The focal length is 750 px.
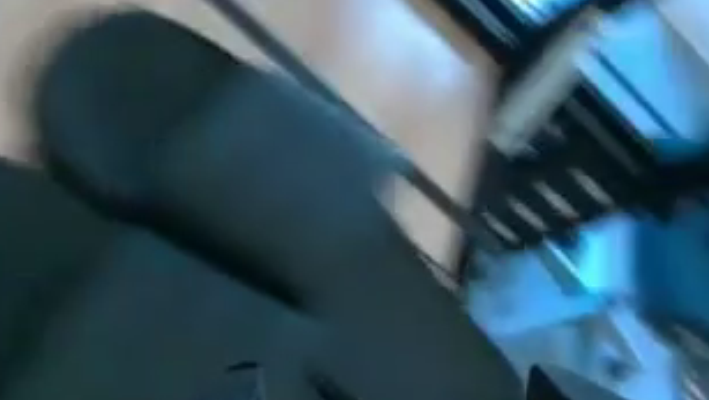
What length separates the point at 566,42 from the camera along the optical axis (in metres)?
0.729

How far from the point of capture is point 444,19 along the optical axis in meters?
0.750

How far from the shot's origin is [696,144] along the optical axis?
0.827m

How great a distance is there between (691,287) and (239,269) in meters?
1.496

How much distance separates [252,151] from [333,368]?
0.083 meters

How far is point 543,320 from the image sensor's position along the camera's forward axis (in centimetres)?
194.1

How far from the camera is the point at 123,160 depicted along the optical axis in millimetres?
244

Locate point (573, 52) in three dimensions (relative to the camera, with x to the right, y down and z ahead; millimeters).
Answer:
(202, -136, 720)

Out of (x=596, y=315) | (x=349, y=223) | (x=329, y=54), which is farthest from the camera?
(x=596, y=315)

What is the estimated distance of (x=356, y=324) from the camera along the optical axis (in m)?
0.285

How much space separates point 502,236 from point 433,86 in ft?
1.061

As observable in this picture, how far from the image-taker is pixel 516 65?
774 mm

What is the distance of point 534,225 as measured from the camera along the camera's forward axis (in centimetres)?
92.3

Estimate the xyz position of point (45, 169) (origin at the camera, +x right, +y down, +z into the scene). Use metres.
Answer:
(-0.101, -0.010, 0.238)

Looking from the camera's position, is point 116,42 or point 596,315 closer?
point 116,42

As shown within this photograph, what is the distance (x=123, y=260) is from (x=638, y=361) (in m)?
2.289

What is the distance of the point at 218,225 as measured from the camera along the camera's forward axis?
0.250m

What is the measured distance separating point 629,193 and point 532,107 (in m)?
0.199

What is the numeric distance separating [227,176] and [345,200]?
0.164 feet

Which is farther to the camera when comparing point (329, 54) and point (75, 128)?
point (329, 54)

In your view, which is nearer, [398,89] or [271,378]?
[271,378]

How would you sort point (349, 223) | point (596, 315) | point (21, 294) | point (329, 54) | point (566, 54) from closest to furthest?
point (21, 294) → point (349, 223) → point (329, 54) → point (566, 54) → point (596, 315)

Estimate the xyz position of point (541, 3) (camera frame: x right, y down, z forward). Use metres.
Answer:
(0.183, -0.192, 0.766)
